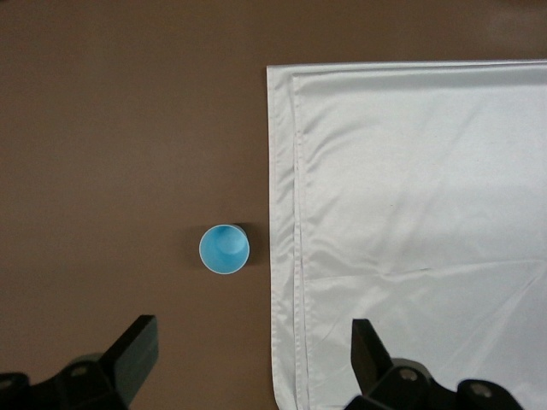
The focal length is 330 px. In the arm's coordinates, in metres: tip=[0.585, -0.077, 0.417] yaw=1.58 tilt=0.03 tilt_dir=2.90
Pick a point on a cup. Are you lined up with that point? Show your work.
Cup: pixel (224, 249)
Where the gripper would land: (269, 230)
Gap right in the picture ≈ -0.079 m
Gap up in the picture ≈ -0.034 m
Picture right, in the arm's axes = (cos(yaw), sin(yaw)) = (cos(1.58), sin(1.58)) = (-0.009, 1.000)
Picture up, in the arm's axes = (-sin(yaw), cos(yaw)) = (-1.000, -0.009)
Move = gap right * picture right + gap up * picture up = -0.079 * (-0.009, 1.000) + (-0.034) * (-1.000, -0.009) = (0.035, -0.079) m
Goal = tip + move = (0.585, -0.077) + (0.035, -0.079) = (0.620, -0.156) m
Length of the move = sqrt(0.035^2 + (-0.079)^2) = 0.086 m
Lined up (within 0.02 m)? 0.086 >= 0.02, so no
